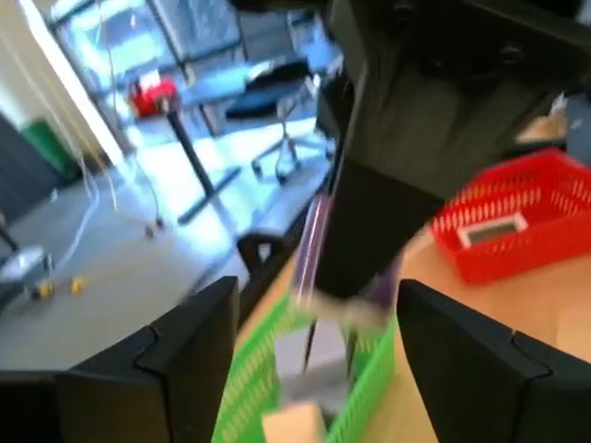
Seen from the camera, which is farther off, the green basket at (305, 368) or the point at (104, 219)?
Out of the green basket at (305, 368) and the point at (104, 219), the one further from the camera is the point at (104, 219).
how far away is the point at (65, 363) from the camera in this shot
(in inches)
The point at (65, 363) sits 74.0 in from the camera.
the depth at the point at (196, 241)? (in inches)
From where the picture was taken, the point at (196, 241) is about 97.8 in away.
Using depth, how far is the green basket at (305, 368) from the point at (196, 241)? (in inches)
Between the green basket at (305, 368) and the point at (196, 241), the distance is 89.8 in.
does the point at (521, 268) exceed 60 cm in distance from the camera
No
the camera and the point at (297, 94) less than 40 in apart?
No
